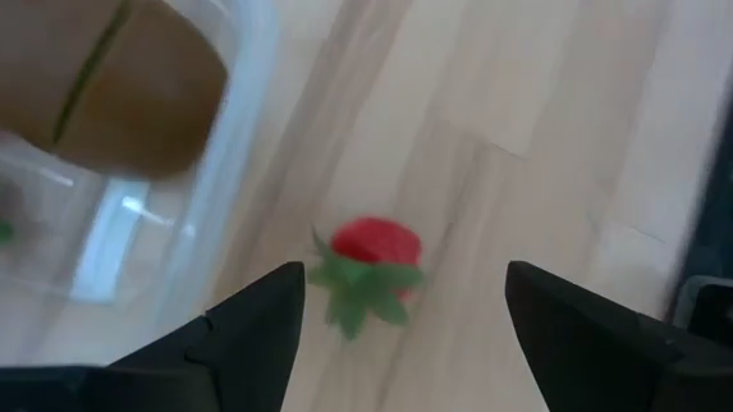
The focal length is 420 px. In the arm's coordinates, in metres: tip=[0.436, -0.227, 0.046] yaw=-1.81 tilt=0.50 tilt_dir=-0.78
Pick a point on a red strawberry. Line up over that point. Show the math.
Red strawberry: pixel (372, 239)
Going straight down, the gripper lands at: (368, 273)
Gap right in the picture ≈ 0.001 m
Gap up in the picture ≈ 0.012 m
Picture right, in the arm's axes = (cos(yaw), sin(yaw)) = (cos(-1.81), sin(-1.81)) = (-0.237, -0.972)
Picture up, in the arm's axes = (-sin(yaw), cos(yaw)) = (0.972, -0.237)
Move = gap right × picture right + gap up × picture up = 0.001 × (-0.237, -0.972) + 0.012 × (0.972, -0.237) = (0.011, -0.004) m
New position = tip + move = (0.436, -0.227) + (0.011, -0.004) = (0.447, -0.231) m
Distance to move = √(0.011² + (-0.004)²) = 0.012 m
Lined up before moving (within 0.02 m)? 0.012 < 0.02, so yes
